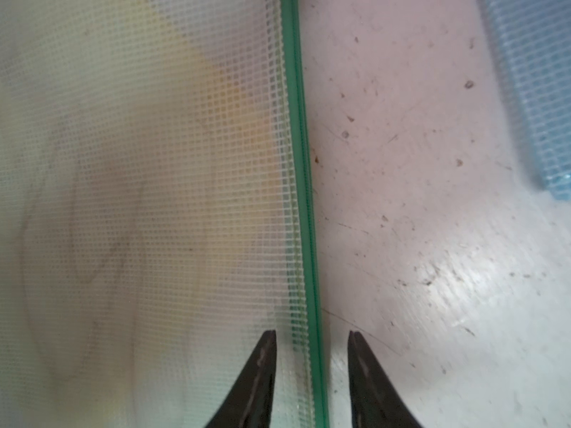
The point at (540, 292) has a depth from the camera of 0.079m.
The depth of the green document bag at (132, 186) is 0.126m.
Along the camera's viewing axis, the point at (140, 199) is 0.126m out.
